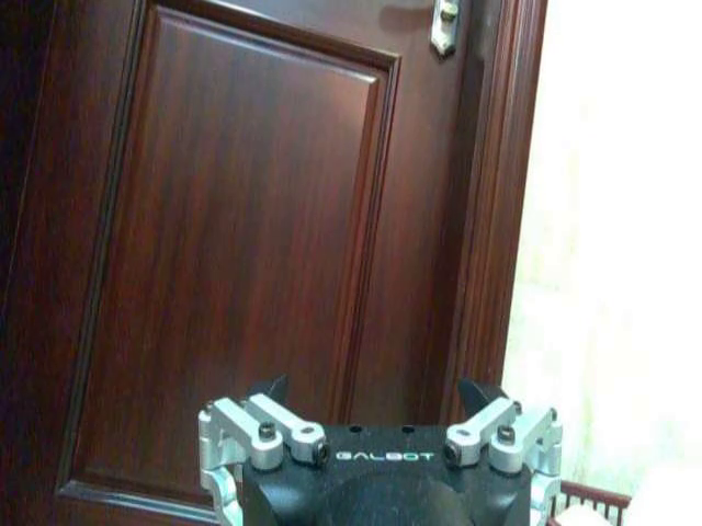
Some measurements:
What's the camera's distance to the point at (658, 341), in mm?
It's about 532 millimeters away.
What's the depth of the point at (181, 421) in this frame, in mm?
566 millimeters, roughly.
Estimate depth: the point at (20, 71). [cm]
The point at (20, 71) sits about 51.2 centimeters away.
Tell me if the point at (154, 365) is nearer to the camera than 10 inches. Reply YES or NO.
NO
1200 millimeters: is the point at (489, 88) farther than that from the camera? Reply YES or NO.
NO
